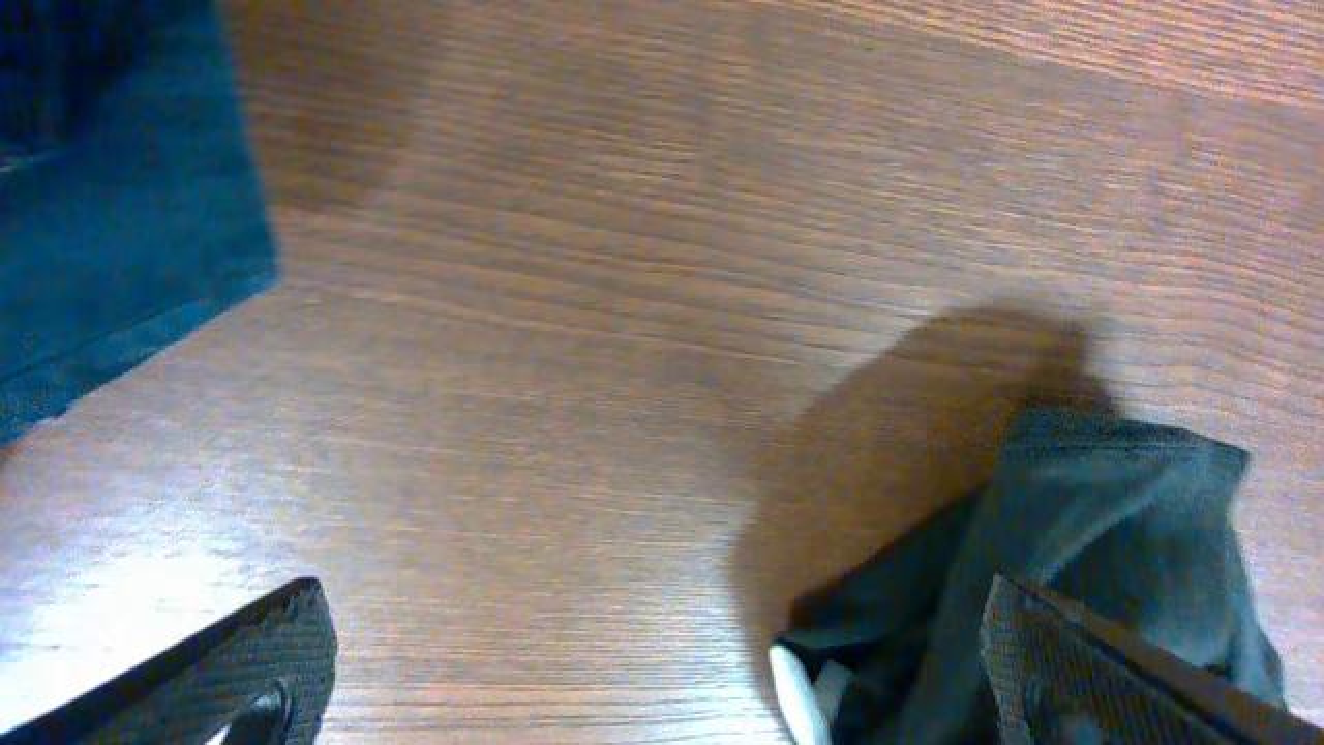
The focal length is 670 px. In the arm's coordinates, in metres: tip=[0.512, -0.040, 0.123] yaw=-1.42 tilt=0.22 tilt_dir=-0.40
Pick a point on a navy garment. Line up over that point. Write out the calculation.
Navy garment: at (135, 236)
Where the gripper would land: (615, 373)
Offset right in the image ≈ -0.102 m
Offset up in the image ≈ 0.048 m
Image right, in the arm's axes = (cos(yaw), sin(yaw)) = (cos(-1.42), sin(-1.42)) = (0.150, -0.989)
Image up, in the arm's axes = (-sin(yaw), cos(yaw)) = (0.989, 0.150)
Move = offset right × image right + offset up × image up = -0.102 × (0.150, -0.989) + 0.048 × (0.989, 0.150) = (0.032, 0.108) m
Target = tip + move = (0.512, -0.040) + (0.032, 0.108) = (0.544, 0.068) m
Distance to move = √(0.032² + 0.108²) = 0.113 m
Already lined up (within 0.02 m)? 0.113 ≥ 0.02, so no
